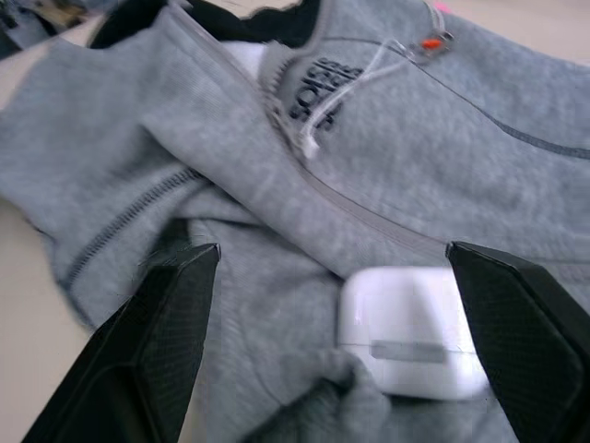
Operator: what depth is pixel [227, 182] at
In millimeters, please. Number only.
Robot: 141
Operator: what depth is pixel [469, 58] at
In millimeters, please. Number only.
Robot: 202
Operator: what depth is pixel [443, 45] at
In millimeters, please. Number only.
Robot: 205
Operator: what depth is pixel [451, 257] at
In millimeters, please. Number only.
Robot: 98
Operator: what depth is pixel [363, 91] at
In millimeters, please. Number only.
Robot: 183
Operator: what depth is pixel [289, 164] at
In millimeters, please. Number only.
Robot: 153
